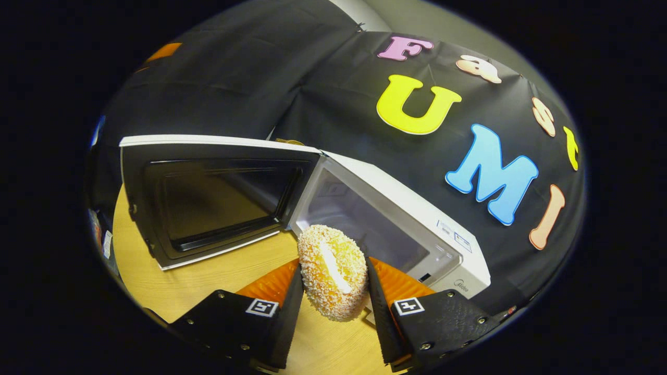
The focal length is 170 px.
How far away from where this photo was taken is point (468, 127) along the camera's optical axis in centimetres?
42.5

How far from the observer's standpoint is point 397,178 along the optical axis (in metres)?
0.610

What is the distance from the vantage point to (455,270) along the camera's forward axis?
0.144 meters

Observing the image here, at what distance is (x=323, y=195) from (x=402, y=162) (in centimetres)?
37.0

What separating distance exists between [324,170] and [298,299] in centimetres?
28.0

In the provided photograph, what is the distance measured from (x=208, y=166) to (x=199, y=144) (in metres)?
0.035

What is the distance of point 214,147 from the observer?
0.453 ft

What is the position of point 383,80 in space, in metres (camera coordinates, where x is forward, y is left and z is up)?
(0.591, -0.233, 0.586)

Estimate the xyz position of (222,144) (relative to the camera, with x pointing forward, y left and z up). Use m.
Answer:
(0.144, 0.120, 0.058)

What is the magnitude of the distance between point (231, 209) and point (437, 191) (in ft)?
2.000

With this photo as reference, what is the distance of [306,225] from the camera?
394mm

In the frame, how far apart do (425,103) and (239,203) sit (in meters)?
0.725

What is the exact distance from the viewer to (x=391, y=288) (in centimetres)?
8.4

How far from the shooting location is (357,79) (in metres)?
0.657

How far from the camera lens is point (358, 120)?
0.677m

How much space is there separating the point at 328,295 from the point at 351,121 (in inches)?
29.47

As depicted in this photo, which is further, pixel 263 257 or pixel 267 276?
pixel 263 257

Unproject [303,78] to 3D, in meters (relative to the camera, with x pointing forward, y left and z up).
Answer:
(0.776, 0.183, 0.776)

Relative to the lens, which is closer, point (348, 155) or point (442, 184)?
point (442, 184)

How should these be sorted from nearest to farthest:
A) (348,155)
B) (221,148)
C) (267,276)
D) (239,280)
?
(267,276)
(221,148)
(239,280)
(348,155)

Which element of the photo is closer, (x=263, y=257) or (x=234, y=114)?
(x=263, y=257)

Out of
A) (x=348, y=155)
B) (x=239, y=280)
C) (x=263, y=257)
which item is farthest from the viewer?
(x=348, y=155)

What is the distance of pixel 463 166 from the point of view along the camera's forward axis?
0.454m
